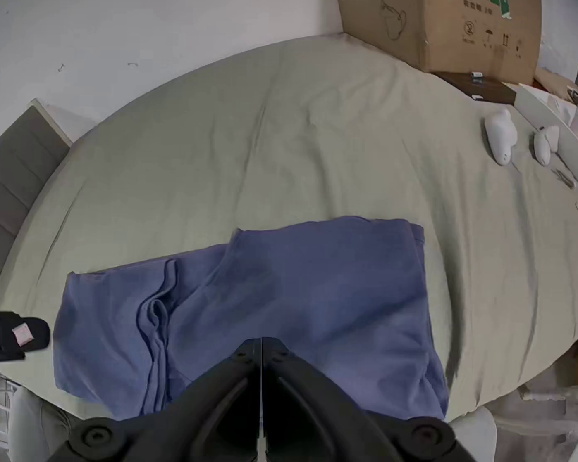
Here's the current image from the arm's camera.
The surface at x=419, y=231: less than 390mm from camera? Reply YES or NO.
YES.
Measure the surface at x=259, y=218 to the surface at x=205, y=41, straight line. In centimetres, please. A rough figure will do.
97cm.
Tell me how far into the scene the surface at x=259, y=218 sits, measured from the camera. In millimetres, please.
256mm.
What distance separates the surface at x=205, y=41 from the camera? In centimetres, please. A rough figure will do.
73cm.
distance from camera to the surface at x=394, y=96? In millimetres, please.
365mm.
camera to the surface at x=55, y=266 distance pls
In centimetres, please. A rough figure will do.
30cm.
